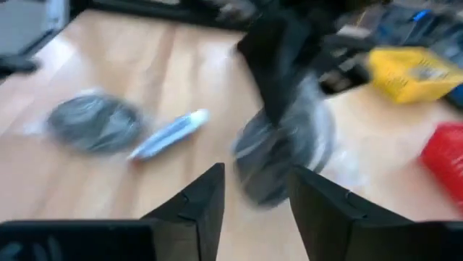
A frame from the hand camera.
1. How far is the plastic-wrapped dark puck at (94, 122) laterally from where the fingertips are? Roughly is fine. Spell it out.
Left fifteen centimetres.
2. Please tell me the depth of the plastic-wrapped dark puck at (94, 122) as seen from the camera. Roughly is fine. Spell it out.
Twenty-four centimetres.
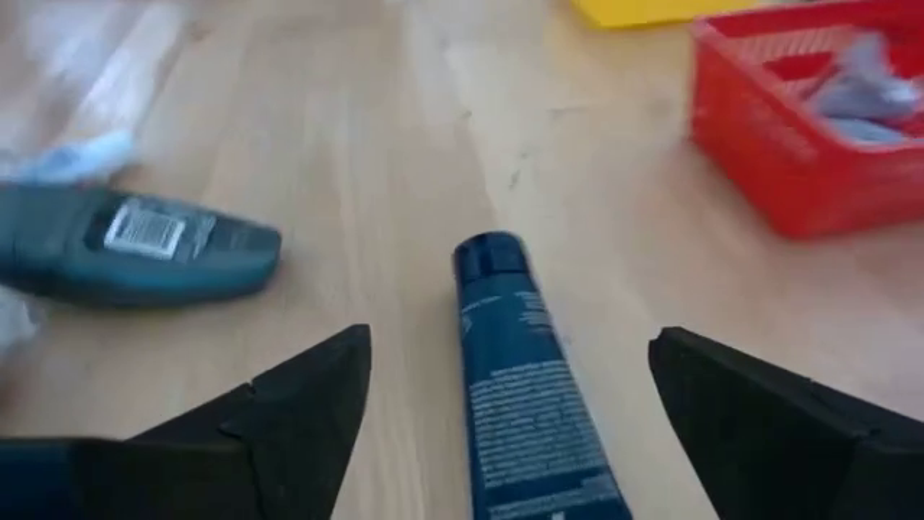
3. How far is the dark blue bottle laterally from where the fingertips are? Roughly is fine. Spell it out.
Right one centimetre.
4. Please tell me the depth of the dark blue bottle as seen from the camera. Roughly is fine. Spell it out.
Thirteen centimetres.
